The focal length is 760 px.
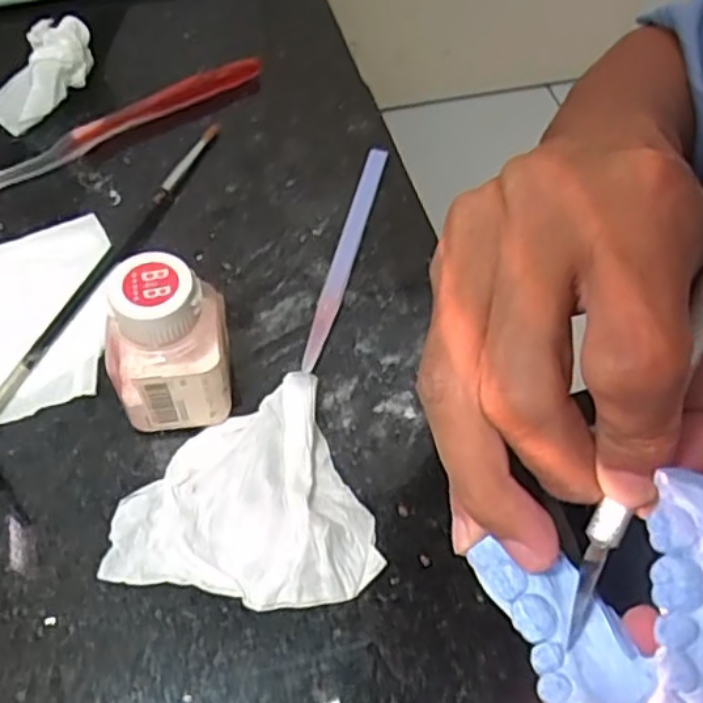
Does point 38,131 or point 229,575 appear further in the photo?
point 38,131

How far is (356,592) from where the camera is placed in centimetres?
27.0

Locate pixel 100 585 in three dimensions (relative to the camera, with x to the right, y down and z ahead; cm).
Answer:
(-9.0, 8.3, 26.9)

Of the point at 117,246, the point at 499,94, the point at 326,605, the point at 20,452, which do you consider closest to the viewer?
the point at 326,605

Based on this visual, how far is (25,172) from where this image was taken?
0.368 metres

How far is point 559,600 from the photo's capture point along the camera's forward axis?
0.601 feet

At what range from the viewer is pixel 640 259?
0.154 metres

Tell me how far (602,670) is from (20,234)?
0.302 m

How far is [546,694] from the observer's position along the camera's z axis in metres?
0.168

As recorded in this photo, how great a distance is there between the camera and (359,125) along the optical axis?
0.404 metres

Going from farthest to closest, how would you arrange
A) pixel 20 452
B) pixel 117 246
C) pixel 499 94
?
1. pixel 499 94
2. pixel 117 246
3. pixel 20 452

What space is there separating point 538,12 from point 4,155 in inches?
62.04

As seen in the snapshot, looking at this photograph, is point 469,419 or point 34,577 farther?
point 34,577

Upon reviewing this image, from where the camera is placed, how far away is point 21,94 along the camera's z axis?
1.260 feet

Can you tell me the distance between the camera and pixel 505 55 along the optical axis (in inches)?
66.43

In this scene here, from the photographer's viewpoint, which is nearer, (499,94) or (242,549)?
(242,549)

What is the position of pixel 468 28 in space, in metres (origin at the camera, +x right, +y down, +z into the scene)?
(0.245, -0.683, 1.596)

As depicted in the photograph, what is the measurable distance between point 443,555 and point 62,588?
137mm

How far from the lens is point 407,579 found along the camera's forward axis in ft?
0.900

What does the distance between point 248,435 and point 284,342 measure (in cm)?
5.0

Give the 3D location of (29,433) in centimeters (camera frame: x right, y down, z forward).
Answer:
(-12.9, 3.3, 30.0)

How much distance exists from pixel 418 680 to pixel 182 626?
0.271ft

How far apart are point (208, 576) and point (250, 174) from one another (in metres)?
0.204
